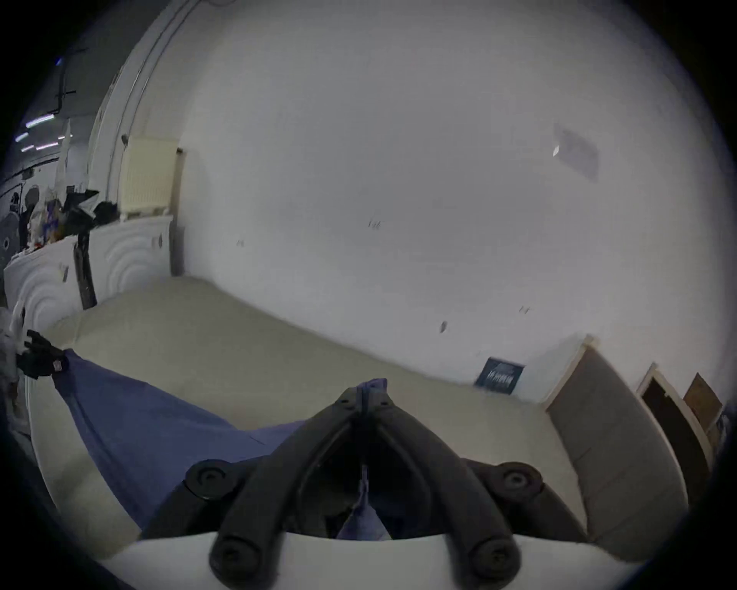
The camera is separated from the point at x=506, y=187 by 56.1 cm.
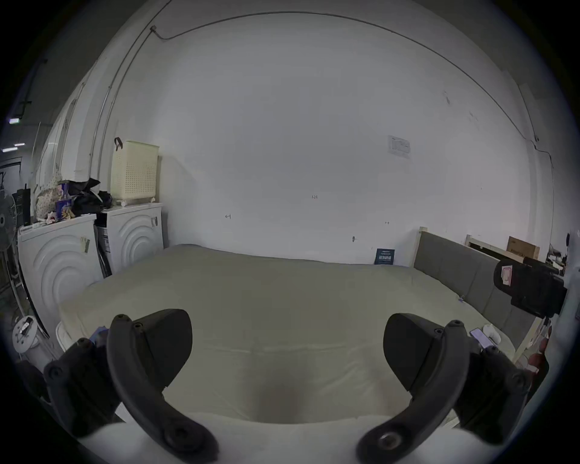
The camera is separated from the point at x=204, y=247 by 122.8 cm.
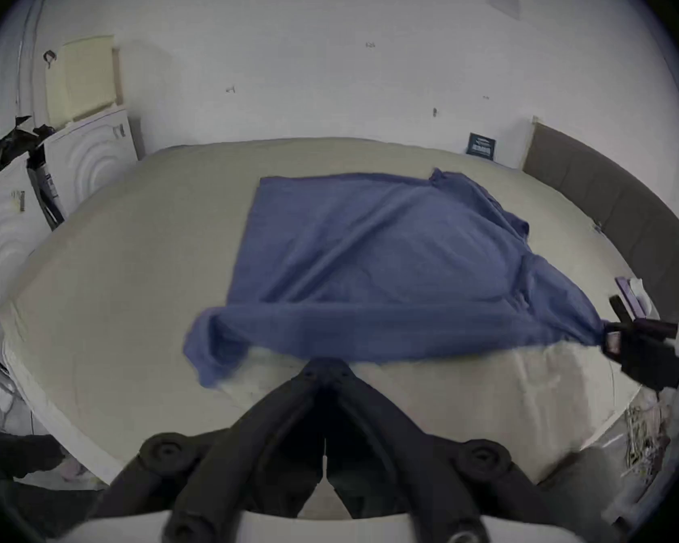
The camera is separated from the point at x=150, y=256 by 29.5 cm.
